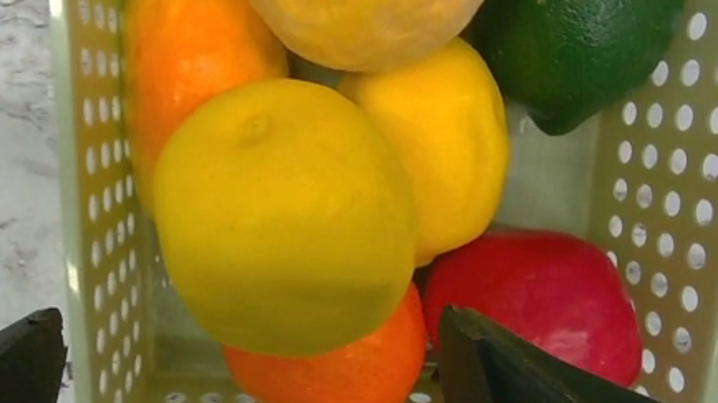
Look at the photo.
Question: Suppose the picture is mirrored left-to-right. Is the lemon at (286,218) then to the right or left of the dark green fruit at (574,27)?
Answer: right

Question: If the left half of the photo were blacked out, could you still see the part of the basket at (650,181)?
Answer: yes

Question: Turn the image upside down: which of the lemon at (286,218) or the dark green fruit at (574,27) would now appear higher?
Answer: the lemon

